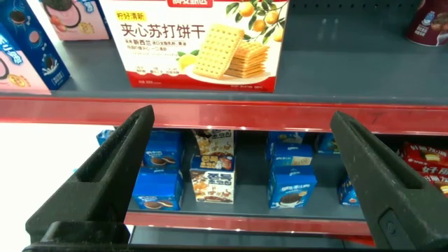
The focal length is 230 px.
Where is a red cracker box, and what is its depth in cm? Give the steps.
Location: (197, 44)
Endpoints: (117, 46), (281, 46)
Size in the image = 281 - 117 = 164 px
Real size ~ 19.1 cm
Depth = focal length * real size / size in the image = 230 * 19.1 / 164 = 26.8 cm
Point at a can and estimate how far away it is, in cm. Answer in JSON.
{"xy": [427, 32], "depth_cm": 37.9}
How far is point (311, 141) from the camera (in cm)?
72.8
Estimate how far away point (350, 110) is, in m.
0.294
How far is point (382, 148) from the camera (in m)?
0.094
